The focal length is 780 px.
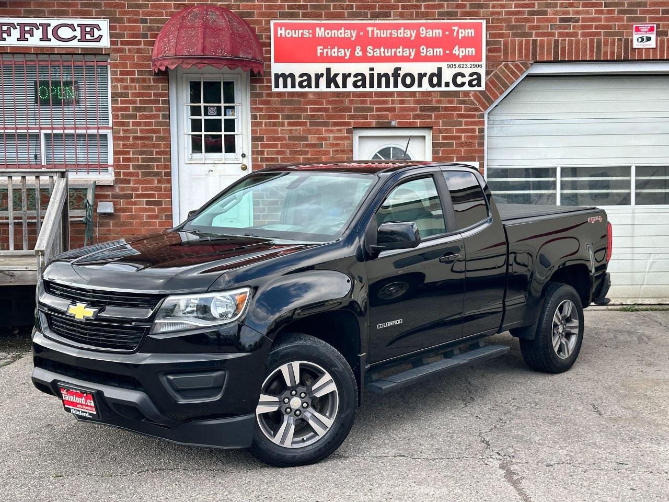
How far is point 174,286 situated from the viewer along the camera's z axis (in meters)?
4.01

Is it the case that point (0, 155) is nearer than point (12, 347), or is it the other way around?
point (12, 347)

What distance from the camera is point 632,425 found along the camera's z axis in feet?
17.1

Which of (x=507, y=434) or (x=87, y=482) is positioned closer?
(x=87, y=482)

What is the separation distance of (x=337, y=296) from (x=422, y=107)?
574 centimetres

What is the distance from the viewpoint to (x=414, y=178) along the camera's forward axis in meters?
5.42

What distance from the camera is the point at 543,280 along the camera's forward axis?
624cm

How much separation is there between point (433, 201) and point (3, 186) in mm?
5904

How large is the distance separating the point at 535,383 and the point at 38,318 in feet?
12.6

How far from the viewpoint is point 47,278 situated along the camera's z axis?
15.1 ft

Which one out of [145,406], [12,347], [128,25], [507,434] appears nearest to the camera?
[145,406]

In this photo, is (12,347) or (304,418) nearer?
(304,418)

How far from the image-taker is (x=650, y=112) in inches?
399

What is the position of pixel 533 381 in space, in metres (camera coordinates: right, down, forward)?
(1.62, 1.06, 6.31)

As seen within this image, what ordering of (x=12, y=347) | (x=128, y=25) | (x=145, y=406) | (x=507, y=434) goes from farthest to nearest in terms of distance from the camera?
(x=128, y=25) → (x=12, y=347) → (x=507, y=434) → (x=145, y=406)

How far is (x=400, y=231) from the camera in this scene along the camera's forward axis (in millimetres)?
4660

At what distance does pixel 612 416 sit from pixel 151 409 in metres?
3.24

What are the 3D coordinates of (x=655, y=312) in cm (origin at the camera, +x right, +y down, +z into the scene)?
(395, 76, 956)

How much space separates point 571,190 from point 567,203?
0.18m

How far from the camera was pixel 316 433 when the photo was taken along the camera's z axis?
174 inches

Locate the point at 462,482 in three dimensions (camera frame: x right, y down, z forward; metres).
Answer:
(0.69, 1.24, 4.18)

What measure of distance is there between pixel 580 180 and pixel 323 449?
7.00m

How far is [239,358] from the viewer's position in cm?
399
